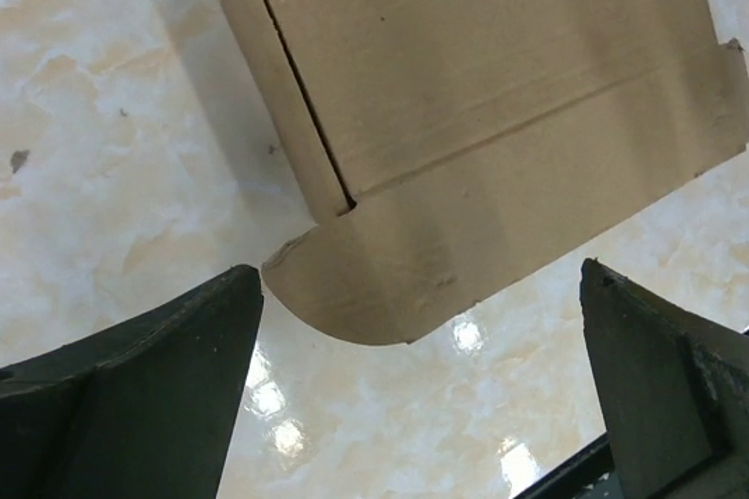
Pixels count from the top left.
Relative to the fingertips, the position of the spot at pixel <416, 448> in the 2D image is lower.
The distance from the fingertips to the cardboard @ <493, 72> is 8.2 centimetres.
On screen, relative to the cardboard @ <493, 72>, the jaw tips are lower.
